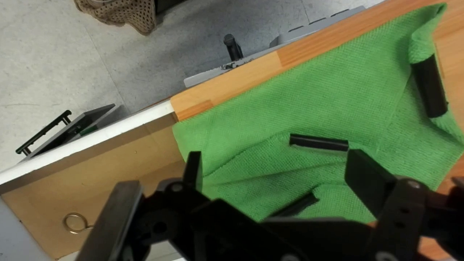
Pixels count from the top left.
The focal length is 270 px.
- object length the short black strip @ 426,73: 41 millimetres
